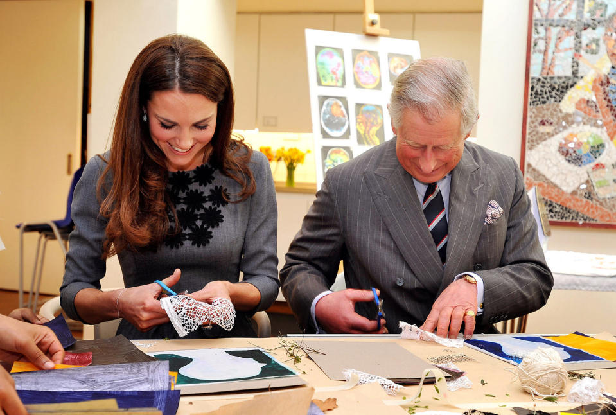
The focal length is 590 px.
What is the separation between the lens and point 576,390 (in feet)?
3.20

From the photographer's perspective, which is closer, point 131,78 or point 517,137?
point 131,78

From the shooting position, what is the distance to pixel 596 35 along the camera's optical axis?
11.9 feet

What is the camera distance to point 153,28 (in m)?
3.72

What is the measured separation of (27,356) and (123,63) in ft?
10.1

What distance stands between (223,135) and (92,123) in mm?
2405

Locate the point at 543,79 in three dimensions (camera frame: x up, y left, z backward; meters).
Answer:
(0.79, -1.46, -3.67)

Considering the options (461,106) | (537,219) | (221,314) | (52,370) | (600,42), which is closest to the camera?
(52,370)

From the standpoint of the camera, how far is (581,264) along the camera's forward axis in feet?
9.60

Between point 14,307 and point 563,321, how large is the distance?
451cm

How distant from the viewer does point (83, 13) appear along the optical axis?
5.71 m

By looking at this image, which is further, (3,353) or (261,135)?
(261,135)

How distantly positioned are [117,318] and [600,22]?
3408mm

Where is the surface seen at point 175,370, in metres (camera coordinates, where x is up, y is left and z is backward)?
(-0.28, 0.23, -1.03)

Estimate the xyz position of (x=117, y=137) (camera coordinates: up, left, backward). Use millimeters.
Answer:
(187, 513, -1587)

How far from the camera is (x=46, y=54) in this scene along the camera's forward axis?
579 centimetres

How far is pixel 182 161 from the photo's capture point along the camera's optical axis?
62.2 inches

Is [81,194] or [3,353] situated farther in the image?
[81,194]

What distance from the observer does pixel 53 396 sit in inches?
32.4

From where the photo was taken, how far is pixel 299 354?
1187 mm

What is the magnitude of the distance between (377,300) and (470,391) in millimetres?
386

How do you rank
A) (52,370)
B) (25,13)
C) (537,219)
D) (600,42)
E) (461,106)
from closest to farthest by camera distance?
(52,370)
(461,106)
(537,219)
(600,42)
(25,13)

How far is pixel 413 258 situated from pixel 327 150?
5.67 feet
